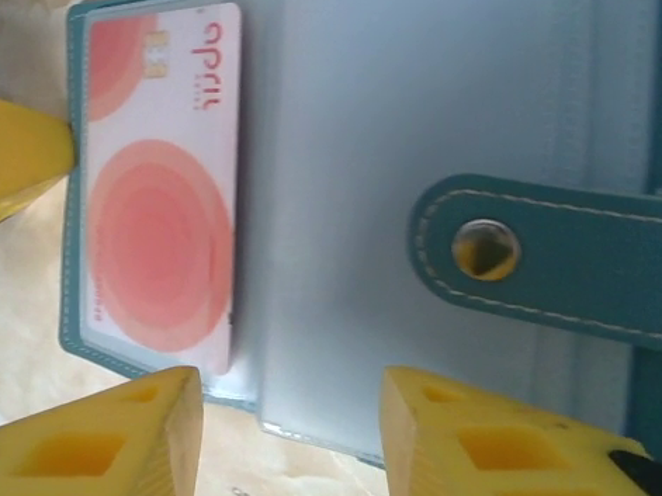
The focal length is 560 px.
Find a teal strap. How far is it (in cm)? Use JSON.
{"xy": [633, 269], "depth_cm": 8.1}
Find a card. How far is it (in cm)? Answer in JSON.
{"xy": [165, 69], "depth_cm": 13.5}
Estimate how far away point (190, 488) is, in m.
0.088
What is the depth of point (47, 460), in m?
0.069
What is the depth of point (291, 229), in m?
0.117
